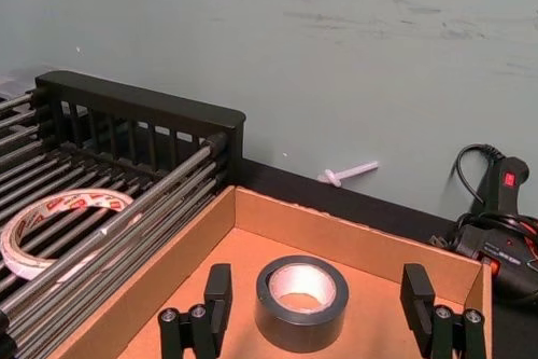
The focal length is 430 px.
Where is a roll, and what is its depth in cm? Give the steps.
Location: (301, 289)
Edges: (299, 352), (303, 256)
Size in the image = sqrt((303 - 299)^2 + (352 - 256)^2) = 96 px
Actual size ≈ 6.2 cm
Depth = focal length * actual size / size in the image = 430 * 6.2 / 96 = 27.8 cm
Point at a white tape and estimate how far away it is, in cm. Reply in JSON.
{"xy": [26, 266], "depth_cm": 27.5}
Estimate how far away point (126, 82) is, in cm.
51.3
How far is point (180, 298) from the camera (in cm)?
29.0
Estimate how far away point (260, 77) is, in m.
0.43
